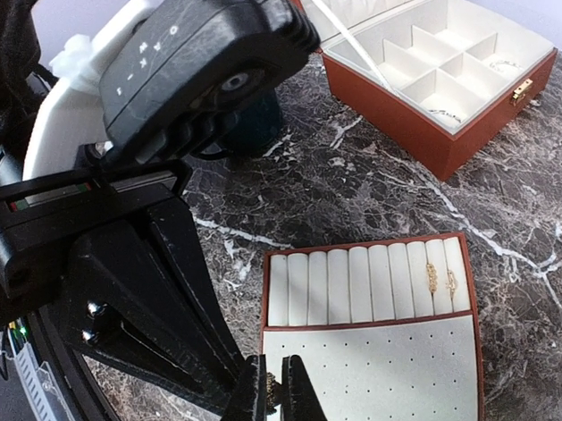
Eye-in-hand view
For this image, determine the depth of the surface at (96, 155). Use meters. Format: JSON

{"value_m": 0.093}

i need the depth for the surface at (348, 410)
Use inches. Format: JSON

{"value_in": 6.5}

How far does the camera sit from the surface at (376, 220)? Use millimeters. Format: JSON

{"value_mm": 251}

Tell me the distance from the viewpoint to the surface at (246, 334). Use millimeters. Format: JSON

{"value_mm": 233}

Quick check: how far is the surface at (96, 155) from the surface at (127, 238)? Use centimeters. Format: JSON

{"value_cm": 3.5}

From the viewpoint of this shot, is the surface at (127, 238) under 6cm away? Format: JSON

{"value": false}

